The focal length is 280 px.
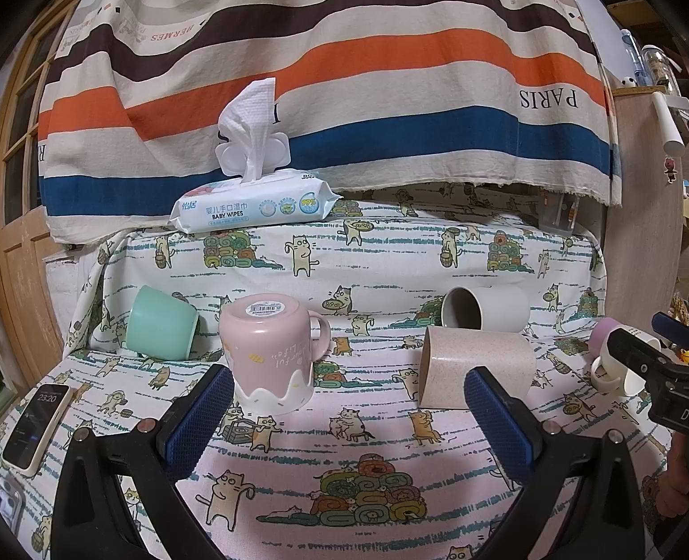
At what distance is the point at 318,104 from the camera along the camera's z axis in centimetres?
34.1

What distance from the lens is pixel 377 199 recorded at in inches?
18.81

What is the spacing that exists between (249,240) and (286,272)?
0.063 m

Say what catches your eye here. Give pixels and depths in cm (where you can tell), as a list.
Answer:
- beige speckled cup [461, 360]: 20.3 cm
- phone [36, 422]
- baby wipes pack [255, 206]: 30.7 cm
- pink mug [270, 351]: 20.3 cm
- mint cup [161, 324]: 28.1 cm
- white cup [484, 309]: 29.0 cm

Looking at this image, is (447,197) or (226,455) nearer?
(226,455)

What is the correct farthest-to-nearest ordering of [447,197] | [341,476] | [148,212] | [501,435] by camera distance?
[447,197], [148,212], [341,476], [501,435]

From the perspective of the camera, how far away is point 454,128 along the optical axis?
31.7 cm

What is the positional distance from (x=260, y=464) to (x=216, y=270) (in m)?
0.254

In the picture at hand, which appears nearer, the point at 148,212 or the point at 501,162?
the point at 501,162

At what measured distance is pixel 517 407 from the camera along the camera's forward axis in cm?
6.9

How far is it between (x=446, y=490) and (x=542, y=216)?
0.465 m

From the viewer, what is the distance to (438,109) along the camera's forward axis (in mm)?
323

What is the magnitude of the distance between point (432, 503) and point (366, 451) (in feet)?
0.226

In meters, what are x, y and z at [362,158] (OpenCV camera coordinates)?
(0.027, -0.182, 0.380)

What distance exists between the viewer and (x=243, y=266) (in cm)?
33.7

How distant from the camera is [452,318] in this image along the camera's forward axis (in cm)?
36.3

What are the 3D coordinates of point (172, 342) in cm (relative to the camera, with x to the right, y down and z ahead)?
(-21.3, 7.6, 28.5)

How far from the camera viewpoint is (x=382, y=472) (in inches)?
6.39
